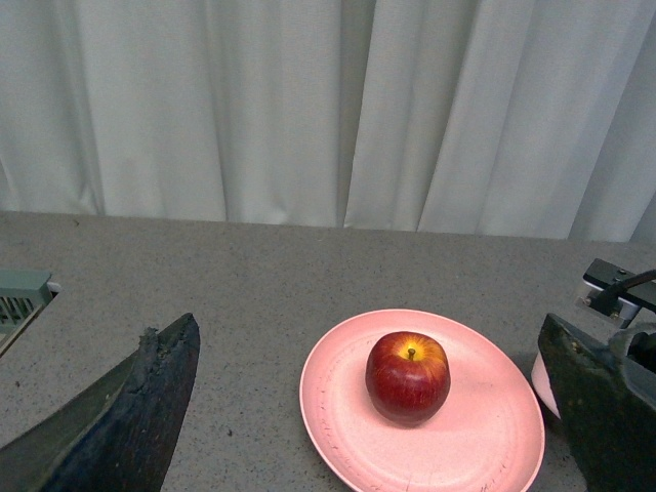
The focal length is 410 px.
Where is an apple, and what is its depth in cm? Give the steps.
Pixel: (406, 374)
Endpoints: (407, 331), (407, 425)
Size in the image = 425 - 331 = 94 px
Real size ≈ 8.3 cm
Depth = focal length * real size / size in the image = 410 * 8.3 / 94 = 36.2 cm
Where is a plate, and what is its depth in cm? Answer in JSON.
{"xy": [482, 445], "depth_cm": 37.2}
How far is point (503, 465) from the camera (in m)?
0.354
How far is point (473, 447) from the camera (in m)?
0.370
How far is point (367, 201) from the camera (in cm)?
67.1
